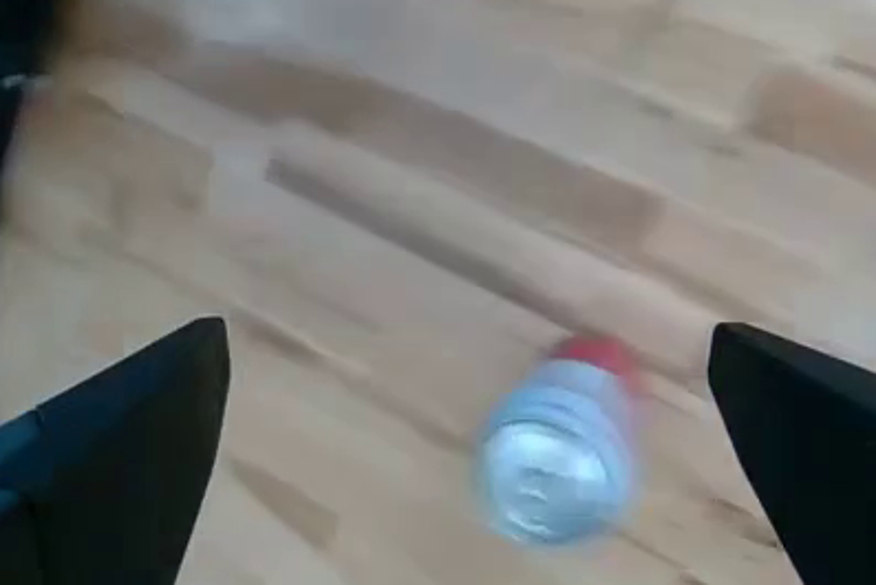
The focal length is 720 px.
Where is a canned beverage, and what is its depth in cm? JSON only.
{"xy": [554, 471], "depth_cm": 27.9}
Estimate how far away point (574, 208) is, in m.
0.390
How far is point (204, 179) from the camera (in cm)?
48.1
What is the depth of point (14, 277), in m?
0.559
